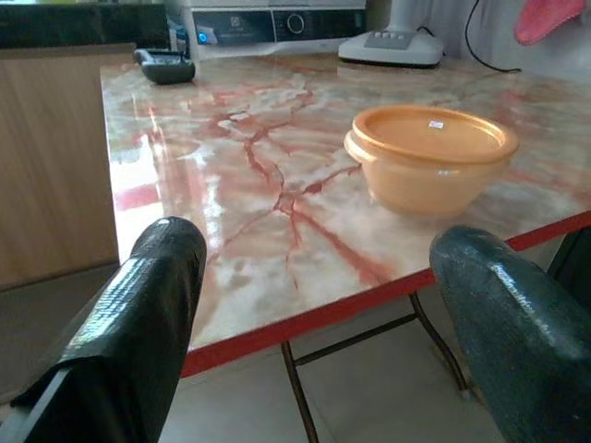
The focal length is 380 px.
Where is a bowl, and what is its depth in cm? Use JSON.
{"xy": [428, 159], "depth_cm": 24.1}
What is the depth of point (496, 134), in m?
0.292
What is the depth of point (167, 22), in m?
0.987
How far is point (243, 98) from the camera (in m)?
0.579
